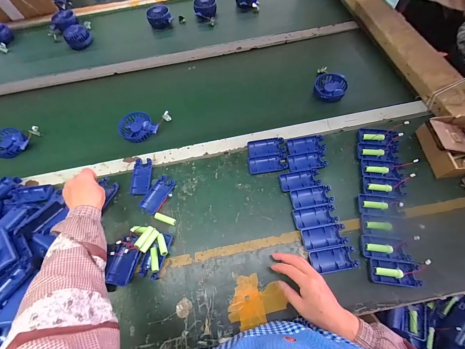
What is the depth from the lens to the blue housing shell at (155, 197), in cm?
53.5
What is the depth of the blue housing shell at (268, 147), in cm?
56.9
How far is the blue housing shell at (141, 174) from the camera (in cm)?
55.3
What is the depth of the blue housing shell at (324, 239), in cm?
47.3
